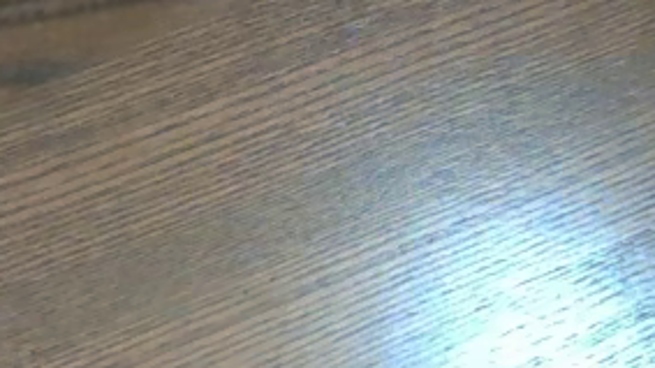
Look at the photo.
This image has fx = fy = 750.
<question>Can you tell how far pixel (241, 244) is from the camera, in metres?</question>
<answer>0.194m</answer>
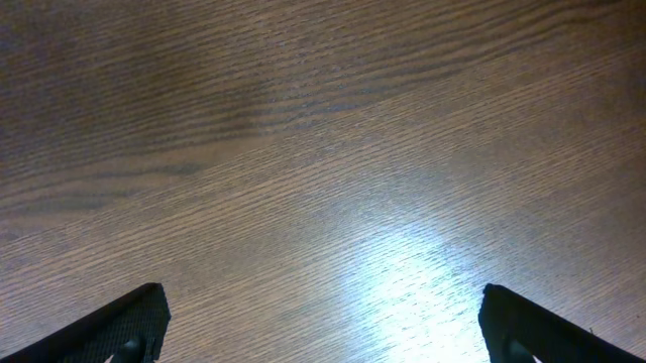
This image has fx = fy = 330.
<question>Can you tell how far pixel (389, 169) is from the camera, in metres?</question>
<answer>0.200m</answer>
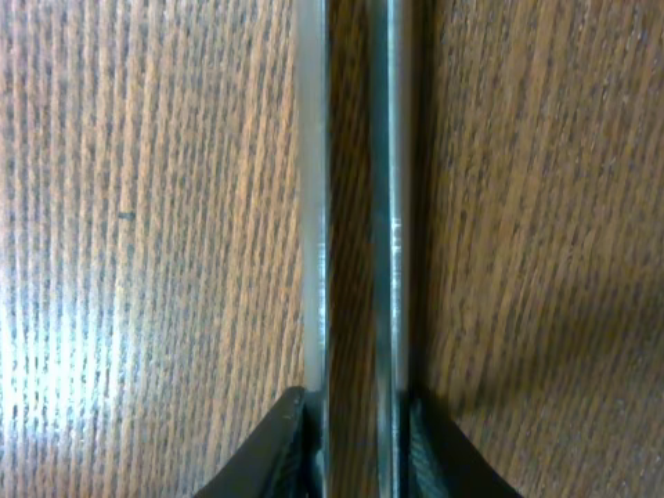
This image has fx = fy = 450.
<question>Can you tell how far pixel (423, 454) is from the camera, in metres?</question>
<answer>0.070m</answer>
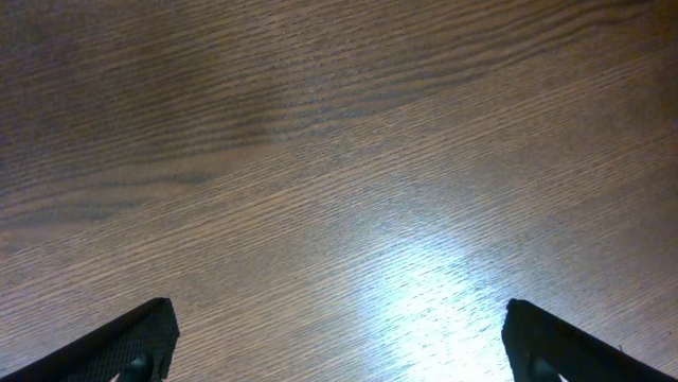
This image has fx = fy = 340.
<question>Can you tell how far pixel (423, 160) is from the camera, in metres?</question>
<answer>0.201m</answer>
